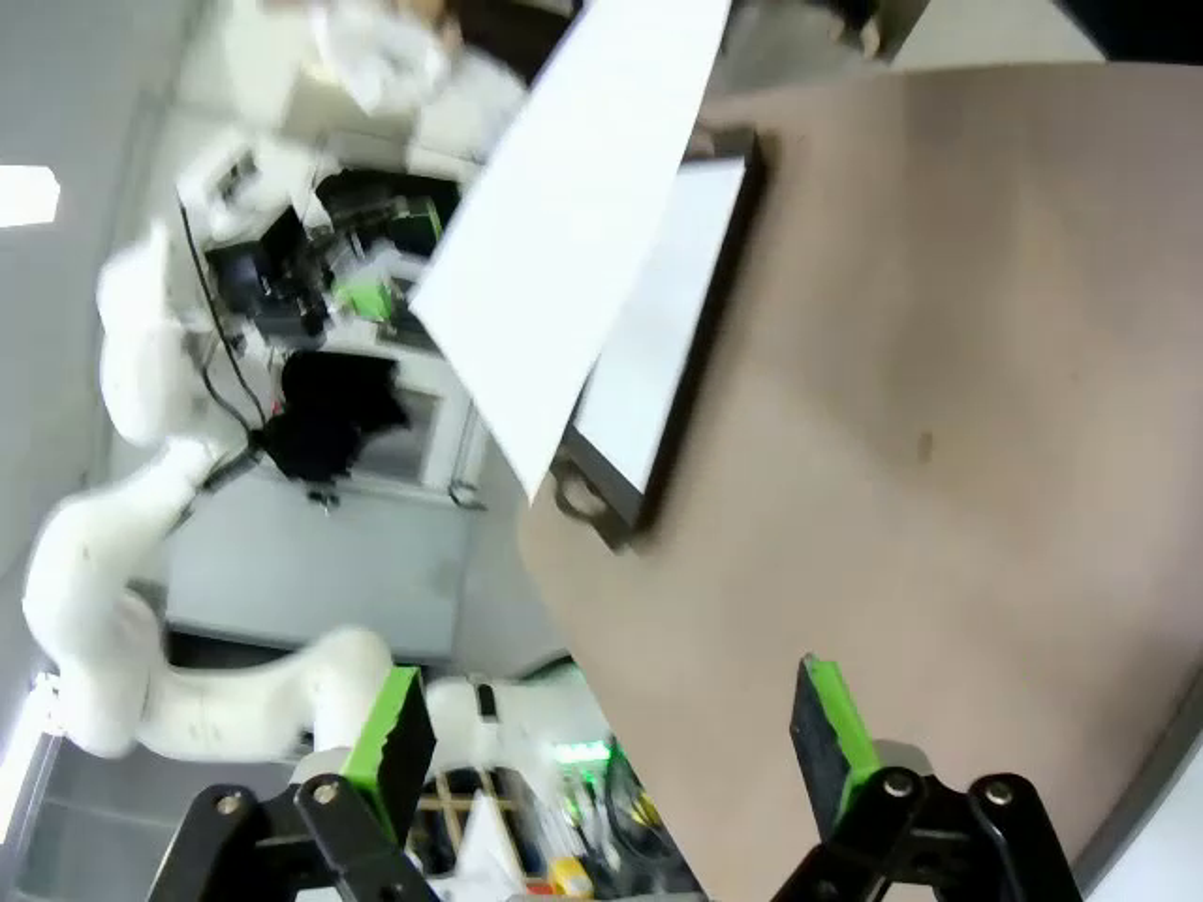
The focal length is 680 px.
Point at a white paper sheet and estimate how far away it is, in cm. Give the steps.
Pixel: (628, 395)
Edges: (608, 458), (704, 163)
Size in pixels = sqrt((704 - 608)^2 + (458 - 163)^2) = 310 px
True size ≈ 31.4 cm
Depth = focal length * true size / size in pixels = 680 * 31.4 / 310 = 68.9 cm
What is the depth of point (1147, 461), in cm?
22.5
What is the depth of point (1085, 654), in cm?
23.7
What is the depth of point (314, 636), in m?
4.817
